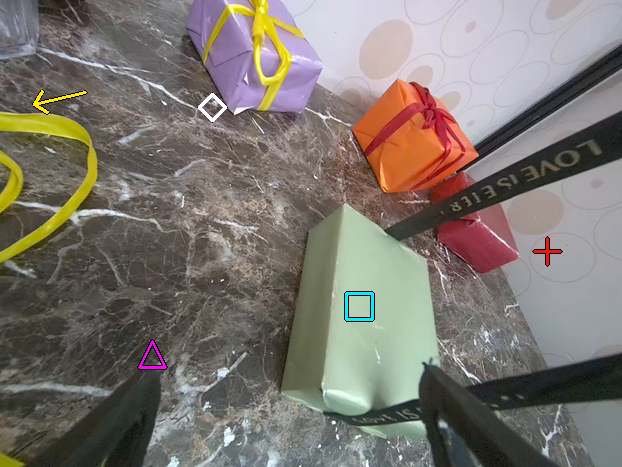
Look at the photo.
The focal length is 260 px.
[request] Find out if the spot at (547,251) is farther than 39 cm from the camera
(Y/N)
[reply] Y
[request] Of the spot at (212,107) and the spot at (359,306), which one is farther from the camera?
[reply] the spot at (212,107)
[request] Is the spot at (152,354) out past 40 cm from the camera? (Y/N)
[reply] N
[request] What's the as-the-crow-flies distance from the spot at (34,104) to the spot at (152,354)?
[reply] about 21.5 cm
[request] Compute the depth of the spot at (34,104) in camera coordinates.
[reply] about 19.4 cm
